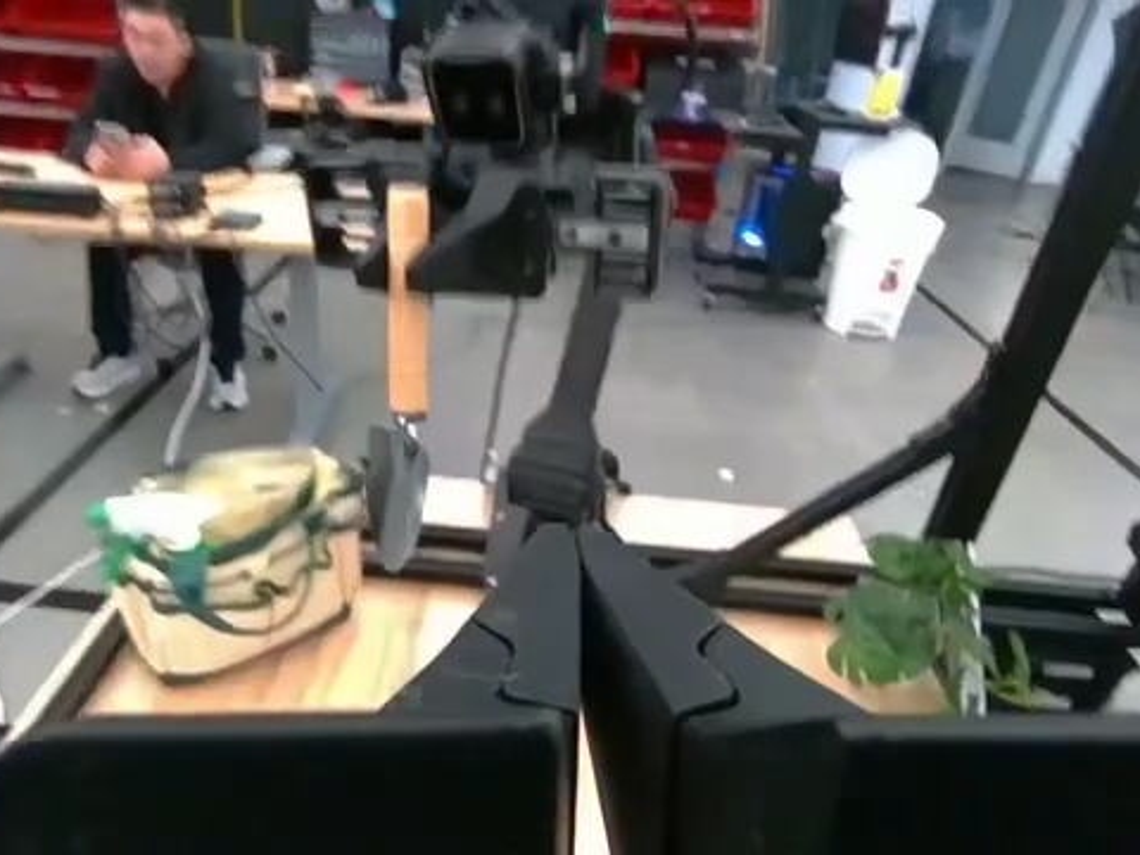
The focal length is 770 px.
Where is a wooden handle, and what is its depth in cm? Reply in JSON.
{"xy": [407, 198], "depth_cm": 30.6}
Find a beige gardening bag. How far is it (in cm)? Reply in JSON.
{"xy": [217, 609], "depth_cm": 57.4}
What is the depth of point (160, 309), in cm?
268.1
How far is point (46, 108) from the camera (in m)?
4.294
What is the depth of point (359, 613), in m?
0.717
